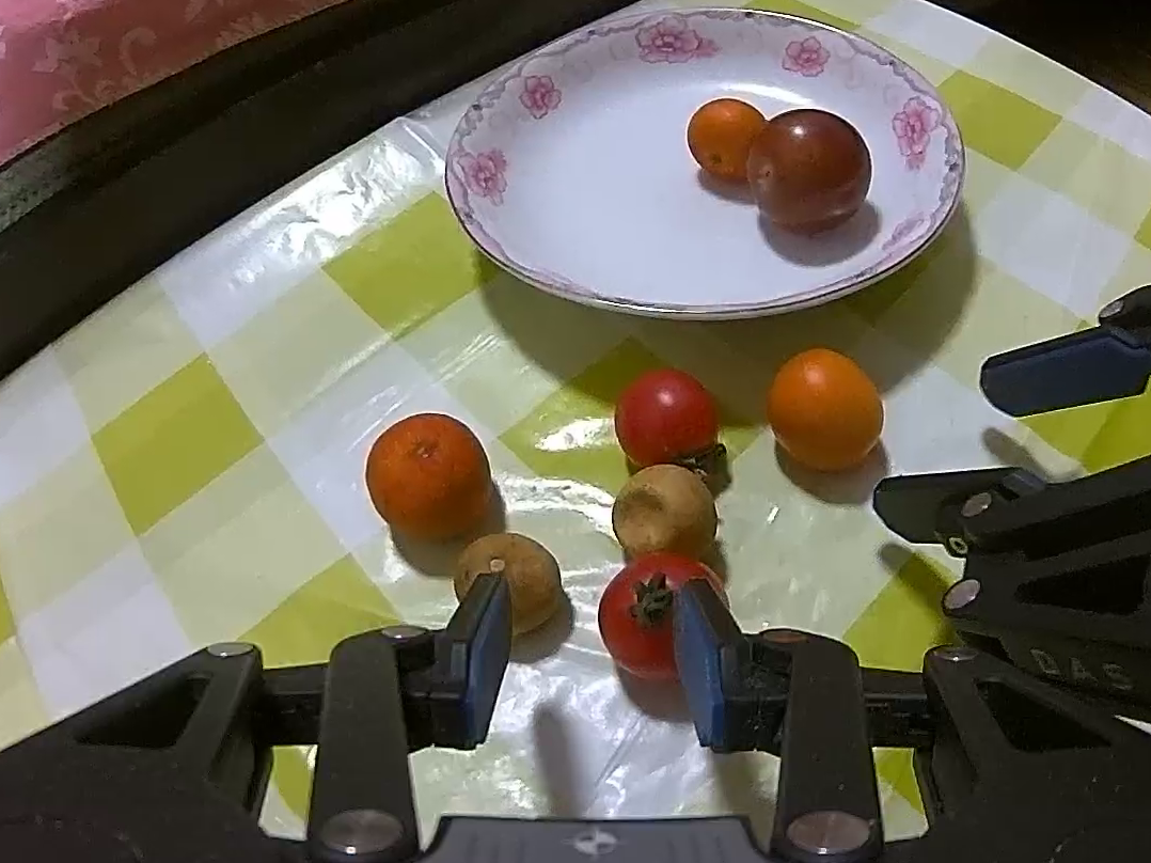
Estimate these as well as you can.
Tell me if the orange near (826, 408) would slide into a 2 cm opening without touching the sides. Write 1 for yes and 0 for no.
0
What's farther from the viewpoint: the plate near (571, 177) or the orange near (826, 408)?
Of the plate near (571, 177) and the orange near (826, 408), the camera is farther from the plate.
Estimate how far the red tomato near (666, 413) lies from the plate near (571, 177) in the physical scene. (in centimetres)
The distance separating the plate near (571, 177) and the red tomato near (666, 413) is roughly 12.6 cm.
